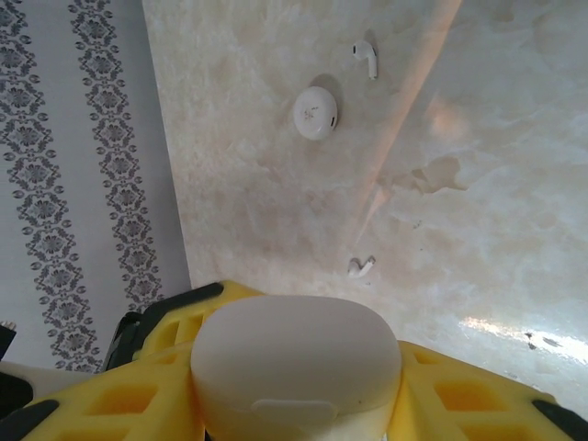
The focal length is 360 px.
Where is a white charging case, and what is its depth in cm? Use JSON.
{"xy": [288, 367], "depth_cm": 7.3}
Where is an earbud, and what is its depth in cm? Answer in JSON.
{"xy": [364, 50], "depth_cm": 30.1}
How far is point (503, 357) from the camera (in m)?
0.27
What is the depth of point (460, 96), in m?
0.25
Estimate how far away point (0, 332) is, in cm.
11.6
